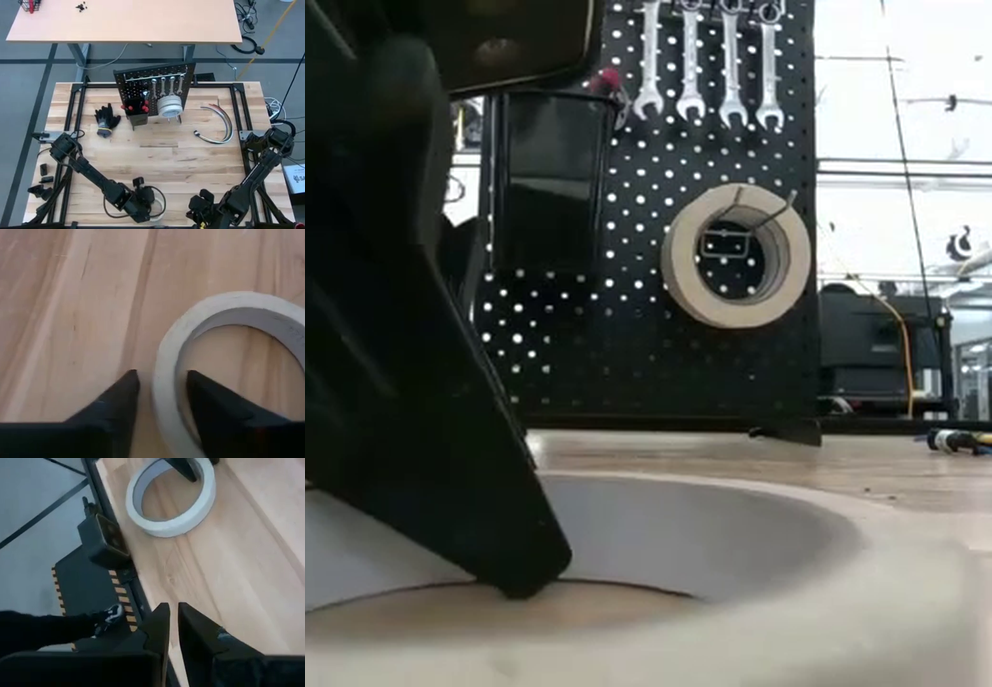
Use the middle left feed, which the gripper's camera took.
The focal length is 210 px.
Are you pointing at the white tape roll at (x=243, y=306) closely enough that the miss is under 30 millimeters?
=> no
